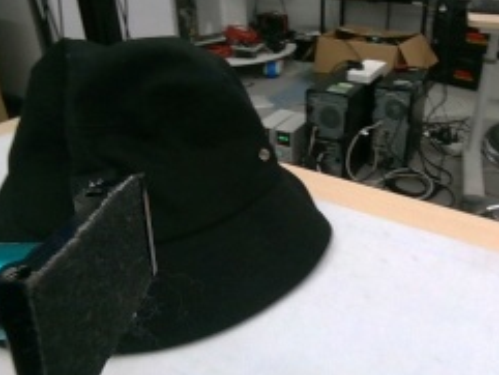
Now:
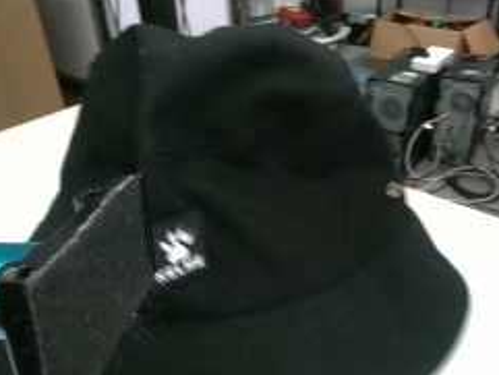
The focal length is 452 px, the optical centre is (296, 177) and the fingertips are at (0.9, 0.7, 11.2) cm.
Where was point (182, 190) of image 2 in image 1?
[101, 155]
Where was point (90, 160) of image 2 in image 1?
[30, 140]
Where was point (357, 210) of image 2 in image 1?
[235, 170]
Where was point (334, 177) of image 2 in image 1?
[218, 146]
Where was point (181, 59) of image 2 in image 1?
[97, 61]
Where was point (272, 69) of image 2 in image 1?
[164, 67]
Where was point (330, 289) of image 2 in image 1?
[216, 226]
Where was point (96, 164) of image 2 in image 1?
[34, 144]
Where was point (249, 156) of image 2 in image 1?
[152, 132]
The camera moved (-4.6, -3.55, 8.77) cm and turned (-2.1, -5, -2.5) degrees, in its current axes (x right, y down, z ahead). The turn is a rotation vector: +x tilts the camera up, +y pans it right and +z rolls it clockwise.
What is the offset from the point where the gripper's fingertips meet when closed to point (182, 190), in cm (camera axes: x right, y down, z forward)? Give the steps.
Match in image 1: (101, 155)
Lens distortion: small
With the camera's turn undone = (101, 155) rotated by (2.1, 5, 2.5) degrees = (147, 132)
Parallax in y = 132 - 190 = -58 px
Pixels from centre = 132 - 177 = -45 px
Depth = (focal length * move down - pixels from centre * move ahead) / parallax = (452 * (-3.55) - (-45) * 8.77) / (-58) = (-1604.6 - (-394.65)) / (-58) = -1209.95 / (-58) = 20.9 cm
Right of the camera = (x - centre x) * depth / focal length = (182 - 296) * 20.9 / 452 = -5.3 cm
Down from the camera = (y - centre y) * depth / focal length = (190 - 177) * 20.9 / 452 = 0.6 cm
Offset = (right, down, depth) - fingertips = (-5.3, 0.6, 20.9) - (0.9, 0.7, 11.2) = (-6.2, -0.1, 9.7) cm
If I closed now, would that point be between the fingertips? no
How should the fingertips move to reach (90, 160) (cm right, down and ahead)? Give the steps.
Match in image 1: (30, 140)
Lens distortion: small
With the camera's turn undone = (30, 140) rotated by (2.1, 5, 2.5) degrees = (82, 115)
Parallax in y = 115 - 160 = -45 px
Pixels from centre = 115 - 177 = -62 px
Depth = (focal length * move down - pixels from centre * move ahead) / parallax = (452 * (-3.55) - (-62) * 8.77) / (-45) = (-1604.6 - (-543.74)) / (-45) = -1060.86 / (-45) = 23.6 cm
Right of the camera = (x - centre x) * depth / focal length = (90 - 296) * 23.6 / 452 = -10.8 cm
Down from the camera = (y - centre y) * depth / focal length = (160 - 177) * 23.6 / 452 = -0.9 cm
Offset = (right, down, depth) - fingertips = (-10.8, -0.9, 23.6) - (0.9, 0.7, 11.2) = (-11.7, -1.6, 12.4) cm
If I closed now, would that point be between the fingertips? no
